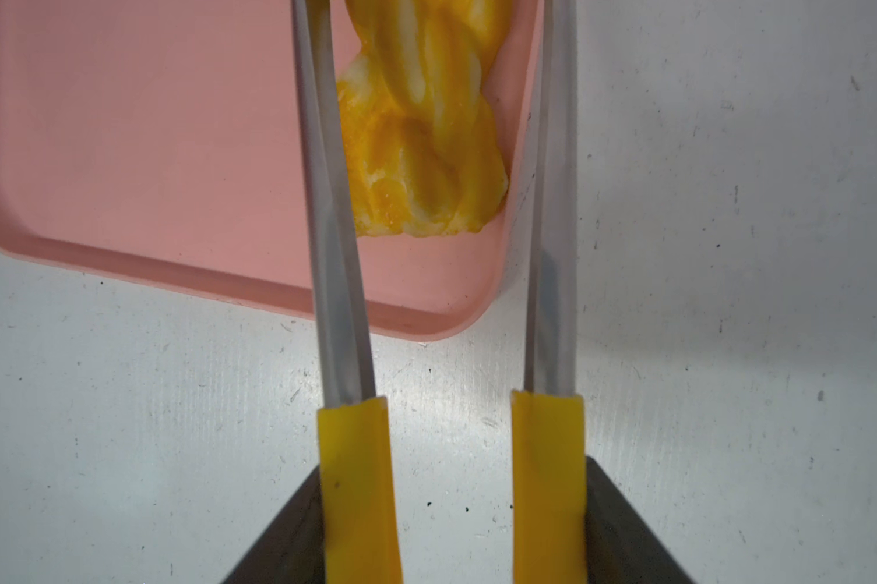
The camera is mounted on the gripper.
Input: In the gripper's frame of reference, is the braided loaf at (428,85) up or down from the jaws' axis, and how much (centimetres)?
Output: Up: 7.4 cm.
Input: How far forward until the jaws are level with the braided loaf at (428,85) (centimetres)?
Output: 7.9 cm.
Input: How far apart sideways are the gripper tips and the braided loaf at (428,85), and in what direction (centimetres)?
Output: Left: 0.3 cm.
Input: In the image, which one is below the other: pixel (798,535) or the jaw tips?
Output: Pixel (798,535).
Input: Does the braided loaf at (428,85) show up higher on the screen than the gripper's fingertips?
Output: Yes.
